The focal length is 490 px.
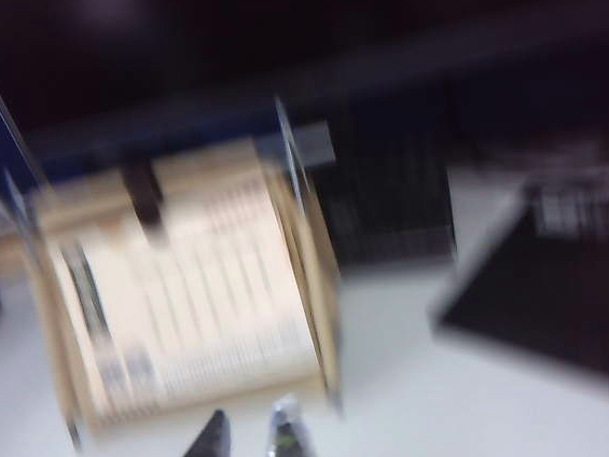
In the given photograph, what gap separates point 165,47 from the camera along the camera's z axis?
1.462ft

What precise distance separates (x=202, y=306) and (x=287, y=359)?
6.5cm

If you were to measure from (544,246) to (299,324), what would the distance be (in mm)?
228

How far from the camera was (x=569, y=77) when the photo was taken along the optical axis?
18.94 inches

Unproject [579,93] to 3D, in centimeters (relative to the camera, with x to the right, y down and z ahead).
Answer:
(27.0, -13.3, 48.9)

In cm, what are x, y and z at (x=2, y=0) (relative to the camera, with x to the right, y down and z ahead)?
(-28.2, -21.3, 45.1)

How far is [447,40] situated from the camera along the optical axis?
1.265 ft

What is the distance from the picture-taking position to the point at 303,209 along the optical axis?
12.95 inches

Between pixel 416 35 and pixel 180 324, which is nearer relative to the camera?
pixel 180 324

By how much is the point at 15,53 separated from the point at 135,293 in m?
0.31

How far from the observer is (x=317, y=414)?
1.050ft

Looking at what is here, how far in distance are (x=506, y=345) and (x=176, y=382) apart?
0.22 meters

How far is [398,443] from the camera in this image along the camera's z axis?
28.8cm

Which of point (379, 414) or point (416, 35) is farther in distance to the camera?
point (416, 35)

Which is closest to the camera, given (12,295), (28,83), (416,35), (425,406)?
(425,406)

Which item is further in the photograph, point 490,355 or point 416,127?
point 416,127

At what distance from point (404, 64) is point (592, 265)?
0.697 feet

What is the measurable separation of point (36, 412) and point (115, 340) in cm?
12.8

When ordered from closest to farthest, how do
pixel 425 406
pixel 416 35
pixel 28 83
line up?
pixel 425 406 → pixel 416 35 → pixel 28 83

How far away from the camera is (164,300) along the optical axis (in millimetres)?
323

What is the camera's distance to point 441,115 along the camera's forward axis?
0.53m

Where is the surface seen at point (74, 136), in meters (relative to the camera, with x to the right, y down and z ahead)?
(-0.239, -0.096, 0.507)

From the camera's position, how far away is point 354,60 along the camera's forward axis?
0.41 m
